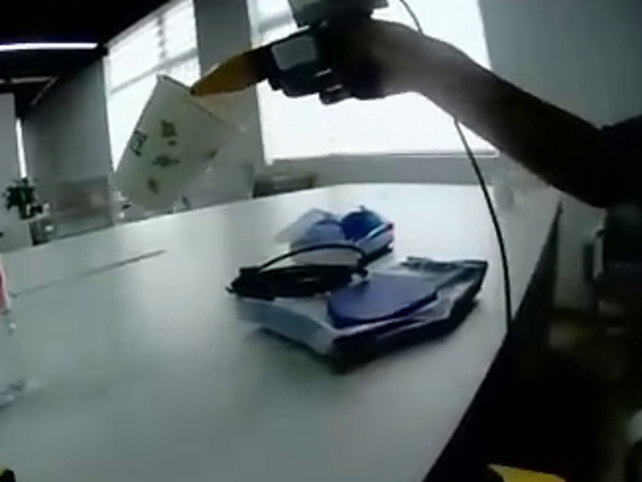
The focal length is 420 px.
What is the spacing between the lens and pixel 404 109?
2559 mm

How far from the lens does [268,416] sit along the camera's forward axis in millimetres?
210

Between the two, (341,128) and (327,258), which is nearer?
(327,258)

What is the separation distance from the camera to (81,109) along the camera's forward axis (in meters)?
4.762

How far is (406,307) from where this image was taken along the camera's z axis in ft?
1.078

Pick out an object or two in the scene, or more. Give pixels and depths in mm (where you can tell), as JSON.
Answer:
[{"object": "black cable", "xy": [290, 282]}, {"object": "white paper cup", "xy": [162, 144], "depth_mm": 257}, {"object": "white table", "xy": [168, 429], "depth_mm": 194}]

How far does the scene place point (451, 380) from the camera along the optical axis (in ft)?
0.764

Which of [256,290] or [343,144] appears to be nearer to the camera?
[256,290]

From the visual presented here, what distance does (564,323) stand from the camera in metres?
2.093

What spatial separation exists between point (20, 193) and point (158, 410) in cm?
382.3

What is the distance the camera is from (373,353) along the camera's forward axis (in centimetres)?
27.7

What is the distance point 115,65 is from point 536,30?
4392mm

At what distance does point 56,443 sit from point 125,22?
501.8cm

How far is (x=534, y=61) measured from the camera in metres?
2.001

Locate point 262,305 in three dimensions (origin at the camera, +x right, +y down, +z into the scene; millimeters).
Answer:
(-44, 50, 314)

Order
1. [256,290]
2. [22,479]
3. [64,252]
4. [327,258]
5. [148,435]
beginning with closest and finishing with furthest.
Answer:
[22,479] → [148,435] → [256,290] → [327,258] → [64,252]

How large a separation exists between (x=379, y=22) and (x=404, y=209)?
2.330 ft

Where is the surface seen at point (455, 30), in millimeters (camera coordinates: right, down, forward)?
(859, -1291, 2232)
